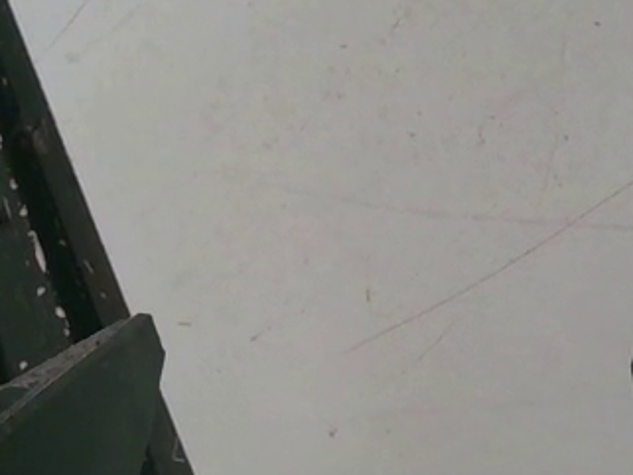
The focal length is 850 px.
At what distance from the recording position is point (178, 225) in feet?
1.42

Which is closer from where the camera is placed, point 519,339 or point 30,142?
point 519,339

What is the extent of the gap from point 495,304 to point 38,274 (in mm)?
243

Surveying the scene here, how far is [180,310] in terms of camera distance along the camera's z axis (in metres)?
0.42

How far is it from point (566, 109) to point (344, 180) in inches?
4.22

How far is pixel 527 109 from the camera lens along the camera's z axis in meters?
0.37

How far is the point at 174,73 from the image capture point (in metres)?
0.45

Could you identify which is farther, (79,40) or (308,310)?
(79,40)

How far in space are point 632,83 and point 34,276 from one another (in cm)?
31.4

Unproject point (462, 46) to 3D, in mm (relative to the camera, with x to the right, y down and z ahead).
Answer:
(69, -89, 391)

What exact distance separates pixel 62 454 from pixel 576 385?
0.27m

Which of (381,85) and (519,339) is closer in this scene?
(519,339)

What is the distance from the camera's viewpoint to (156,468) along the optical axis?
0.41 m

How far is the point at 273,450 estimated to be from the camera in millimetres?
390

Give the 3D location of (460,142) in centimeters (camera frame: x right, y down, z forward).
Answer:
(6.6, -4.3, 38.2)

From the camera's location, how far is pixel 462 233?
373mm

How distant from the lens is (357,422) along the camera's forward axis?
0.38 metres

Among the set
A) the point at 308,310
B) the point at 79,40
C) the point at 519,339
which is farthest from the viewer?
the point at 79,40

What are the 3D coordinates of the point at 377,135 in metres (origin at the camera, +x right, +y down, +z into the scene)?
(0.030, -0.048, 0.399)

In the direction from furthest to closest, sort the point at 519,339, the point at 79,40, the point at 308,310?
the point at 79,40 > the point at 308,310 > the point at 519,339

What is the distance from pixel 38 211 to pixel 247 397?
165 millimetres

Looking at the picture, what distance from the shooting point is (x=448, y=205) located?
378 mm

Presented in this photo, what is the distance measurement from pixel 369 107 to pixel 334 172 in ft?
0.12
